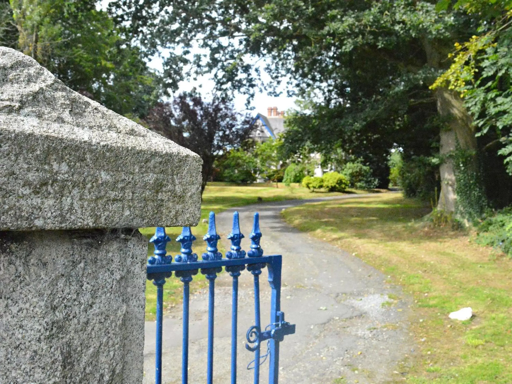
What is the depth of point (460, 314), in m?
6.539
